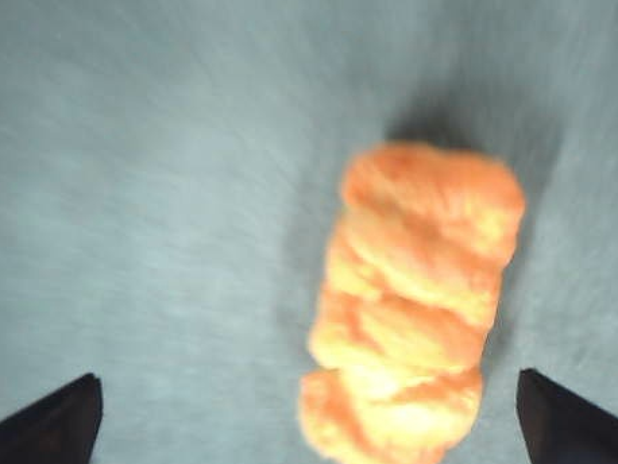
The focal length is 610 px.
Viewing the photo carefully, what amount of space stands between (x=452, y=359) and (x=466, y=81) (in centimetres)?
9.4

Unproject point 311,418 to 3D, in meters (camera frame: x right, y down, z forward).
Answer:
(0.001, 0.066, 0.212)

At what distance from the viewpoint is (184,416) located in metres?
0.254

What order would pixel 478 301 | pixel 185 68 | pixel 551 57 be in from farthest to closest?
pixel 185 68, pixel 551 57, pixel 478 301

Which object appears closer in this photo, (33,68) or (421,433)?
(421,433)

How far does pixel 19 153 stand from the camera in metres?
0.258

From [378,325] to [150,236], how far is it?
0.358ft

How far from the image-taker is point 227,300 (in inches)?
9.53

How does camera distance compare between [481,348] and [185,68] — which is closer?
[481,348]

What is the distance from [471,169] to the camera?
0.182 meters

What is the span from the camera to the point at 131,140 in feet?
0.799

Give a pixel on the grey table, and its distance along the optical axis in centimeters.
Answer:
(70, 166), 25.2 centimeters

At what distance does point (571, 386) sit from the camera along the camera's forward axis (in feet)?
0.699

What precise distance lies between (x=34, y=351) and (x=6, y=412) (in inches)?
1.39

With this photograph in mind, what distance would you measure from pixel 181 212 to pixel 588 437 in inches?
7.08

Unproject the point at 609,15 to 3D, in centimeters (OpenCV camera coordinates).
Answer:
(9.5, -6.8, 19.5)

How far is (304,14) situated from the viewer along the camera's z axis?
0.722 ft

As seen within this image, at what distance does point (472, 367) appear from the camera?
0.189m
